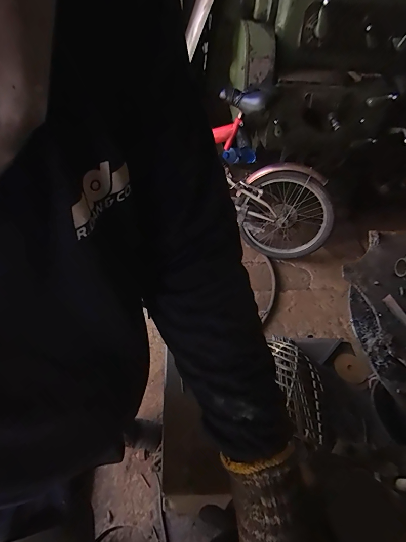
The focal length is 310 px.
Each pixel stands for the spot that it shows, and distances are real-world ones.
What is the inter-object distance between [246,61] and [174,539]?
174.4cm

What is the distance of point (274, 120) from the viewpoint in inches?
54.85

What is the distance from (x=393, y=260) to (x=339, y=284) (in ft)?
3.431

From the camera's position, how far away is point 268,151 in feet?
5.138

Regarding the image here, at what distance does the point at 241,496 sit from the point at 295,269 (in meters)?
1.522

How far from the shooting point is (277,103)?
135.9 centimetres

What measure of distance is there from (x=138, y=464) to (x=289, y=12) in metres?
1.784

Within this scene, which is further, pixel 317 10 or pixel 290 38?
pixel 290 38

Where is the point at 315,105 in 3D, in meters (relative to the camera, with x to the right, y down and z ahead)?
(0.486, -0.714, 1.352)

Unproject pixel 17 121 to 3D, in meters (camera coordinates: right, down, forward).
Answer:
(-0.071, -0.058, 0.121)

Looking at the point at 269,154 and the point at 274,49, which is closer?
the point at 274,49

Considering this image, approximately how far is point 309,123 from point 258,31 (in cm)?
42.8

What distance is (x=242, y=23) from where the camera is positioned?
131.0 centimetres

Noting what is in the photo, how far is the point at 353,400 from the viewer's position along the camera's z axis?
2.405 feet

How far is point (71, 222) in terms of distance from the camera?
0.180 meters

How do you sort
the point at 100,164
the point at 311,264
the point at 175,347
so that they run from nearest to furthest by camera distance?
the point at 100,164 → the point at 175,347 → the point at 311,264

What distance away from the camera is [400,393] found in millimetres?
458

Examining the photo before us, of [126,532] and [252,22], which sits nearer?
[126,532]

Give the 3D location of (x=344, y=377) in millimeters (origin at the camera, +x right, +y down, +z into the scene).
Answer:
(349, 262, 770)

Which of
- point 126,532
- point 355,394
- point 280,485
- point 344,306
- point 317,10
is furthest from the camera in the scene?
point 344,306

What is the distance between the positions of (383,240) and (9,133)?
0.652m

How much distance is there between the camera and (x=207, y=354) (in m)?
0.275

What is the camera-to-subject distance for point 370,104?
4.531 feet
